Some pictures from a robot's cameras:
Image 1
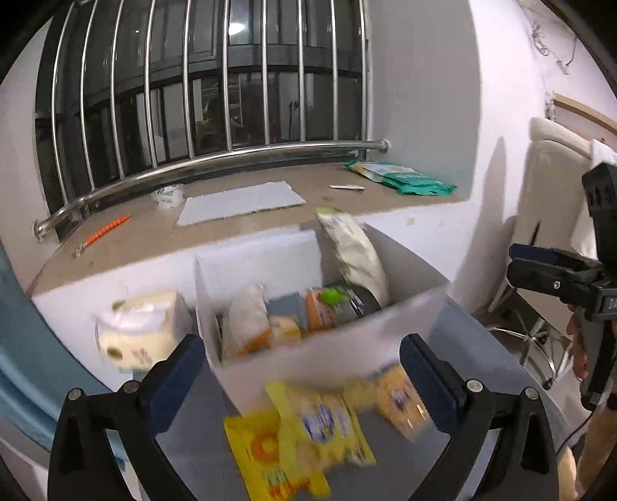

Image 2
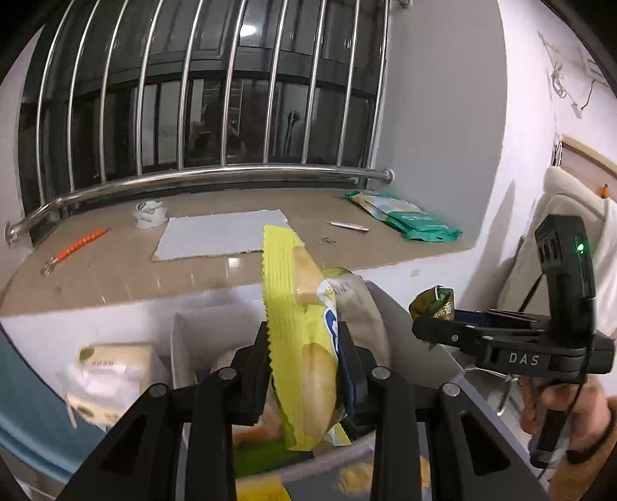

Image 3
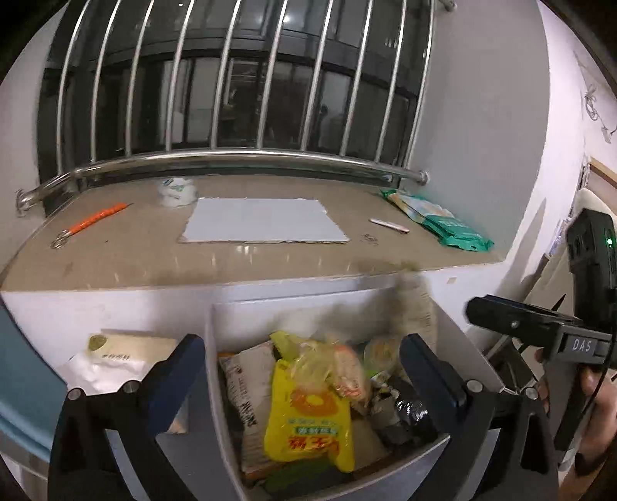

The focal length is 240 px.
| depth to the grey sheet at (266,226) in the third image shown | 396 mm |
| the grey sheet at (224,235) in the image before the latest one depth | 434 mm |
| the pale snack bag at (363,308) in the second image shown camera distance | 289 mm |
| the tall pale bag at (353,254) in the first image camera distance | 343 mm |
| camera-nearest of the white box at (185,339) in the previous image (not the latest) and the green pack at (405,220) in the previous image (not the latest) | the white box |
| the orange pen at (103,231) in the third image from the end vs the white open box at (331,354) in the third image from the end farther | the orange pen |
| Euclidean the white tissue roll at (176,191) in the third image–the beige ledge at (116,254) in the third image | 199 mm |
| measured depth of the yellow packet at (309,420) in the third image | 169 mm |
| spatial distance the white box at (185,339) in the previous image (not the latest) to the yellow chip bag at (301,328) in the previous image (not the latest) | 249 mm |
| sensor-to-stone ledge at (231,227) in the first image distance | 401 mm |
